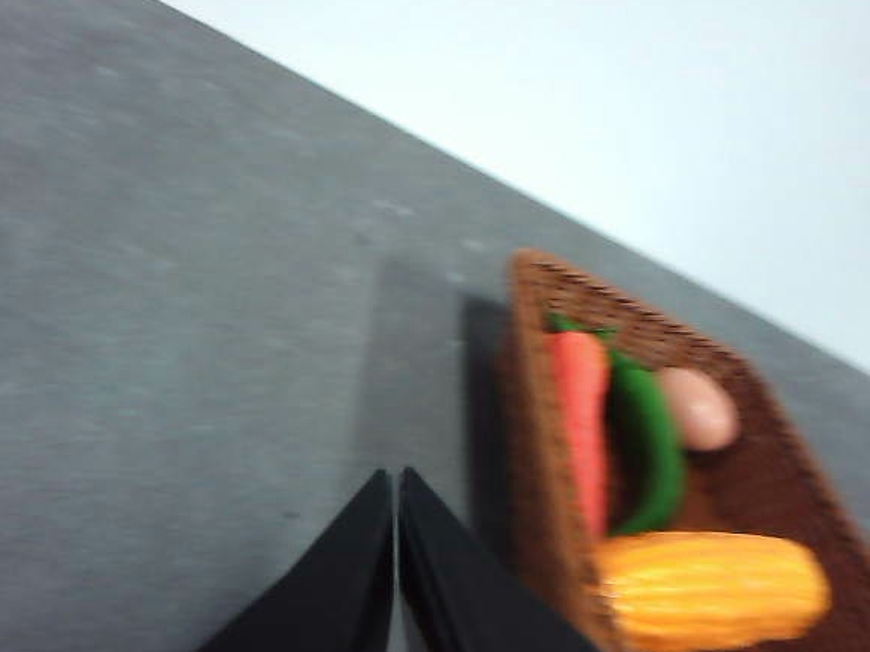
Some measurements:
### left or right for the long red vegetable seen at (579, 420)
I'd say right.

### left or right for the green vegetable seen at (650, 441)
I'd say right.

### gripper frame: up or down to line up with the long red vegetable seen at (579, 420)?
It's down.

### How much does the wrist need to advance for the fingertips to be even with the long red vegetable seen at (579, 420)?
Around 20.1 cm forward.

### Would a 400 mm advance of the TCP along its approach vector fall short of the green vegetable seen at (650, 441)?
No

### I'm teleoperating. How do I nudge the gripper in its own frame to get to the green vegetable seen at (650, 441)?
Move the gripper 13.8 cm right, 12.2 cm down and 22.5 cm forward.

